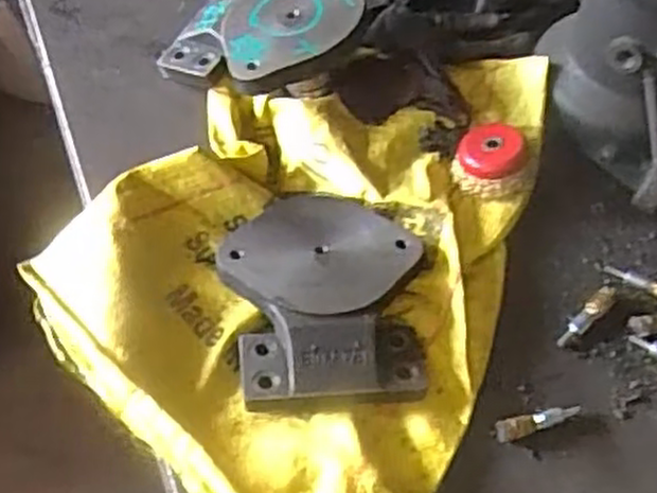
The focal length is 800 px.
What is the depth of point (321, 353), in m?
0.620
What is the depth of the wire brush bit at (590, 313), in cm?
68.2
